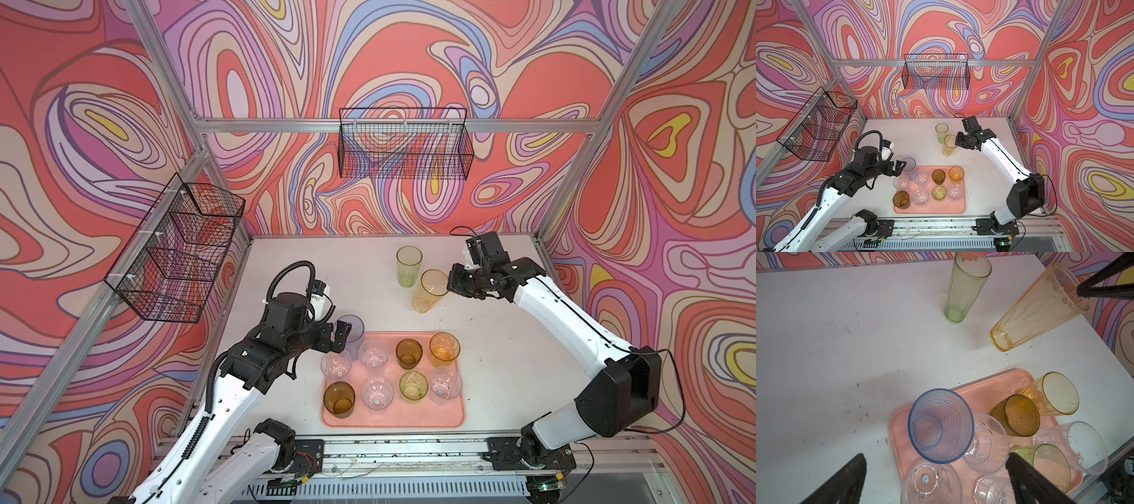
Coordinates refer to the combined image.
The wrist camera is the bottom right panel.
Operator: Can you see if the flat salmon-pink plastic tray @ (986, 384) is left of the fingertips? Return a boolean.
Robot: False
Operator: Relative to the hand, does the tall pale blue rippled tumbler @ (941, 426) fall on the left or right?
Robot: Right.
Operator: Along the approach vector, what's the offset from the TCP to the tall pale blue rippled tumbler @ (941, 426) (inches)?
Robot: 6.9 inches.
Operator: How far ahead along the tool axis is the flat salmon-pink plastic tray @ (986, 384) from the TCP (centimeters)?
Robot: 26.2 centimeters.
